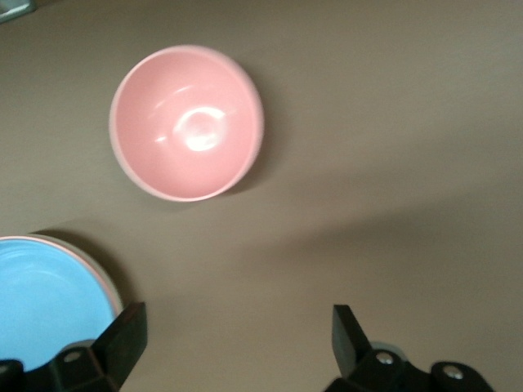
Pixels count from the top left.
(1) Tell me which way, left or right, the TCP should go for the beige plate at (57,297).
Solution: Left.
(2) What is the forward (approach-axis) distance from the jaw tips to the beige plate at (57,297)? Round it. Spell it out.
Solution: Eighteen centimetres.
